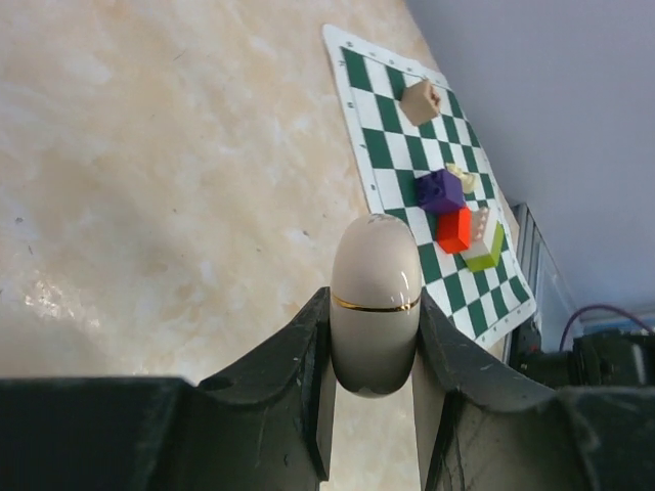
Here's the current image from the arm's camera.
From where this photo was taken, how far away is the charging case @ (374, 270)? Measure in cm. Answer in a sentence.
The estimated depth of the charging case @ (374, 270) from the camera is 10.2 cm.
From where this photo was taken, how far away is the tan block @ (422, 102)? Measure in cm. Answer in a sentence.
The estimated depth of the tan block @ (422, 102) from the camera is 44.7 cm.
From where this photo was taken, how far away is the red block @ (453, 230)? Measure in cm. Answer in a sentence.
The estimated depth of the red block @ (453, 230) from the camera is 44.3 cm.
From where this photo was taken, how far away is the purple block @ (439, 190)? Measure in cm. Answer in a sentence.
The estimated depth of the purple block @ (439, 190) from the camera is 41.8 cm.
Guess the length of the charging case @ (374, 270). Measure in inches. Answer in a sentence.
The actual length of the charging case @ (374, 270) is close to 1.8 in.
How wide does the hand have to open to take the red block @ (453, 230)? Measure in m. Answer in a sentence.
The width of the red block @ (453, 230) is 0.036 m.
